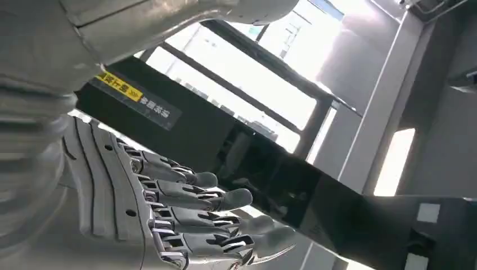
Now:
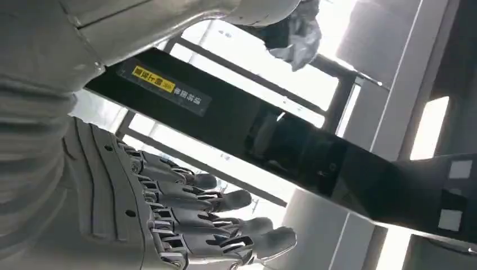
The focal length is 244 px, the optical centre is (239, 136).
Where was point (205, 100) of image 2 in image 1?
[174, 114]
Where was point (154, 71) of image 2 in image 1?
[121, 77]
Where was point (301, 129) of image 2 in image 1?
[273, 151]
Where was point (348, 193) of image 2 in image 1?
[316, 225]
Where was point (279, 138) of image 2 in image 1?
[250, 162]
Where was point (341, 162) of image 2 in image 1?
[312, 192]
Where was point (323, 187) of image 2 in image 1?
[291, 216]
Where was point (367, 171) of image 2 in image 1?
[337, 203]
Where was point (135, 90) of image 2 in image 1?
[96, 95]
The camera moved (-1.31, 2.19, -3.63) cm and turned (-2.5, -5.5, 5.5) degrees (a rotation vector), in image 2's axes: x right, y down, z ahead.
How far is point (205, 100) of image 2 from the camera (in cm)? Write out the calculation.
In image 1: (174, 114)
Lens distortion: small
Without the rotation = (174, 114) rotated by (2.5, 5.5, -5.5) degrees = (196, 109)
Parallax in x = 196 - 205 = -9 px, too small to triangulate
Estimated depth ≈ 53.2 cm
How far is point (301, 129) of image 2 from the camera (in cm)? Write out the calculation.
In image 1: (273, 151)
Lens distortion: small
Without the rotation = (273, 151) rotated by (2.5, 5.5, -5.5) degrees = (298, 136)
Parallax in y = 136 - 129 = 7 px, too small to triangulate
Estimated depth ≈ 56.0 cm
